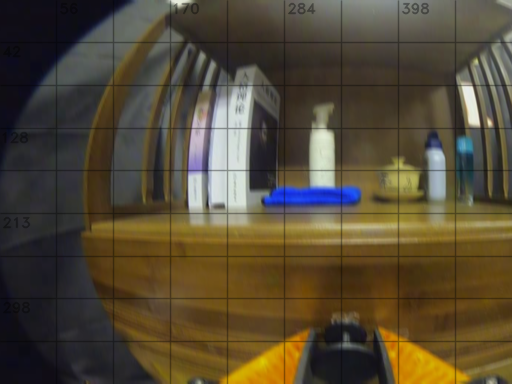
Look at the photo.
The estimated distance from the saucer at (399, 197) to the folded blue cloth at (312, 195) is 138 mm.
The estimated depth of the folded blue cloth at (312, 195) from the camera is 341 mm.
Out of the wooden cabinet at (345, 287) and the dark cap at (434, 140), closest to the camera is the wooden cabinet.
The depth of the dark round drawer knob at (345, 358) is 88 mm.
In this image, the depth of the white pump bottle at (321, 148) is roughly 380 mm.
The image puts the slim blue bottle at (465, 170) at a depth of 303 mm.
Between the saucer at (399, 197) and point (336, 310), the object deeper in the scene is the saucer at (399, 197).
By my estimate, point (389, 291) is 115 mm from the camera.
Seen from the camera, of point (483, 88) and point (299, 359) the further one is point (483, 88).
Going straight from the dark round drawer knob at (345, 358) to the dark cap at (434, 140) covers 389 mm.
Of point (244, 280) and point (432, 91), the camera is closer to point (244, 280).
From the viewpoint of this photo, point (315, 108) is 393 mm away.
